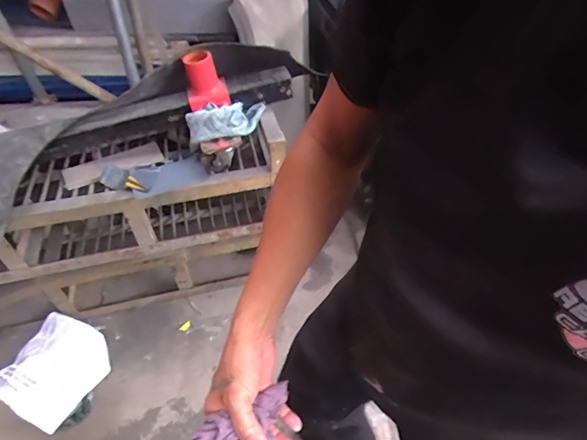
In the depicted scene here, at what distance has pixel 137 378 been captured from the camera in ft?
4.23

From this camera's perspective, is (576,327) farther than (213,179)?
No

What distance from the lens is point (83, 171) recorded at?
119.9 centimetres

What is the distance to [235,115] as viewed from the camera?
118.2 cm

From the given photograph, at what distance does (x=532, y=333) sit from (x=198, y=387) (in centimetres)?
125.7

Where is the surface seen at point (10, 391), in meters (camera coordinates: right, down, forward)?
(-0.757, 0.459, 1.086)

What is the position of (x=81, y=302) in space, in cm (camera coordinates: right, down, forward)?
(-74.2, 28.8, 141.9)

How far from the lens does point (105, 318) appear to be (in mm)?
1438

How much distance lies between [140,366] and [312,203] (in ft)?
3.67

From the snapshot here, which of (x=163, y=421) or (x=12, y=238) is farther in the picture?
(x=12, y=238)

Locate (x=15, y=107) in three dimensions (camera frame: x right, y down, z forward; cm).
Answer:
(-117.3, -47.6, 171.0)

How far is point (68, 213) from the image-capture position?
117.3cm

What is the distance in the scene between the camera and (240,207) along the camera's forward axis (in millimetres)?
1503

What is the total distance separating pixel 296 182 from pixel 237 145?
32.25 inches

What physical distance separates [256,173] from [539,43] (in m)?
1.04

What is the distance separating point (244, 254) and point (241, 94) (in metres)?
0.59

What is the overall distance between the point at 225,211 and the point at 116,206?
406 mm

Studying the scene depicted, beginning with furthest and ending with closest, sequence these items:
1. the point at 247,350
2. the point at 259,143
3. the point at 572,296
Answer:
the point at 259,143
the point at 247,350
the point at 572,296

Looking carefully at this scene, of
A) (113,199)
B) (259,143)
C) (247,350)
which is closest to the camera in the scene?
(247,350)

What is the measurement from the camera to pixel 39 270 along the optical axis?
4.215 ft

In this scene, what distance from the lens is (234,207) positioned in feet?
4.90

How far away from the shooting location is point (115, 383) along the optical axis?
1270 mm

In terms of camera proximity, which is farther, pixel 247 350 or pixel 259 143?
pixel 259 143
